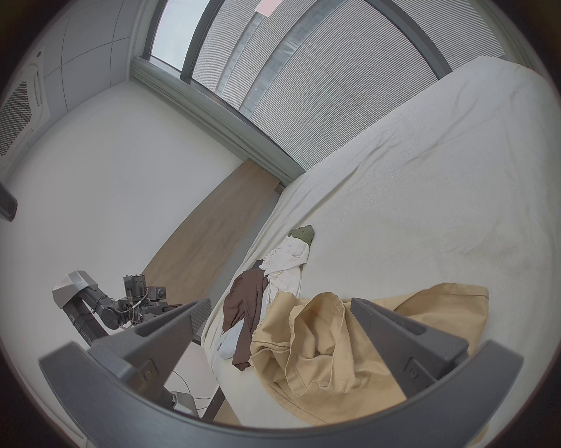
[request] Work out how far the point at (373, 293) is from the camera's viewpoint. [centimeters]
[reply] 23.1 centimeters
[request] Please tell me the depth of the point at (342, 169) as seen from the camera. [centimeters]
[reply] 68.3 centimeters
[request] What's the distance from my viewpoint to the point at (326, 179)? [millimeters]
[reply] 766 millimeters
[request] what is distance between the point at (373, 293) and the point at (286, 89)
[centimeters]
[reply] 137.6 centimeters
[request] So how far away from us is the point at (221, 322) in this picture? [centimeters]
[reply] 62.9 centimeters
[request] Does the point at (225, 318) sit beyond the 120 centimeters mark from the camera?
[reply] no
